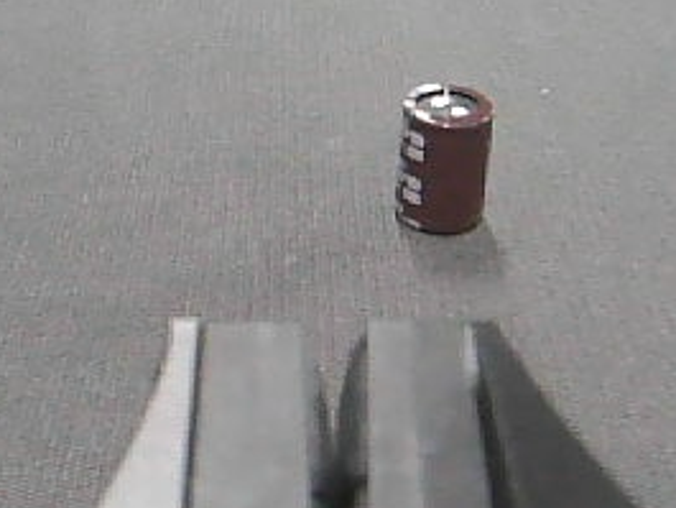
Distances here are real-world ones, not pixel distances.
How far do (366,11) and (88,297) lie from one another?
0.25 meters

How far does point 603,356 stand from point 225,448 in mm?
291

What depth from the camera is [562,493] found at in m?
0.09

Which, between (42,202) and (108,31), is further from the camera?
(108,31)

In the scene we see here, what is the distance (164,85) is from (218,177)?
0.08 metres

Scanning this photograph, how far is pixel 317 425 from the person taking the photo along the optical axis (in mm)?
100

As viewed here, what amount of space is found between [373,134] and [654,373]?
155 millimetres

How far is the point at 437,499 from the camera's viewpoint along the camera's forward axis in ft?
0.31

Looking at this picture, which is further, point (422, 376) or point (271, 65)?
point (271, 65)

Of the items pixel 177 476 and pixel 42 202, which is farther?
pixel 42 202

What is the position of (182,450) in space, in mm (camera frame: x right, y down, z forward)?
(-12, 14, 97)

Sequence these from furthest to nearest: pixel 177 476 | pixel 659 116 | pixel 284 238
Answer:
pixel 659 116 > pixel 284 238 > pixel 177 476

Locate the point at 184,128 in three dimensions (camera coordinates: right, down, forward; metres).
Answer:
(-0.058, -0.047, 0.473)

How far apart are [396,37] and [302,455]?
476 mm

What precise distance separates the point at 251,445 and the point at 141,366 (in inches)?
10.57

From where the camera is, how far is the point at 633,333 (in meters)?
0.39

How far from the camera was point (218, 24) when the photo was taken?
21.88 inches

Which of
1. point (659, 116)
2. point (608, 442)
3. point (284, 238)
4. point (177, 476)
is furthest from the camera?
point (659, 116)

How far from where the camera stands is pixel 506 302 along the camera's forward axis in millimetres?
394

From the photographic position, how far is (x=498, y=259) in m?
0.41

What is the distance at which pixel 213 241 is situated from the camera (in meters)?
0.41

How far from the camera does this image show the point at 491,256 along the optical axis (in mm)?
415

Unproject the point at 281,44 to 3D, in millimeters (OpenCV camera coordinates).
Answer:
(-25, -91, 542)
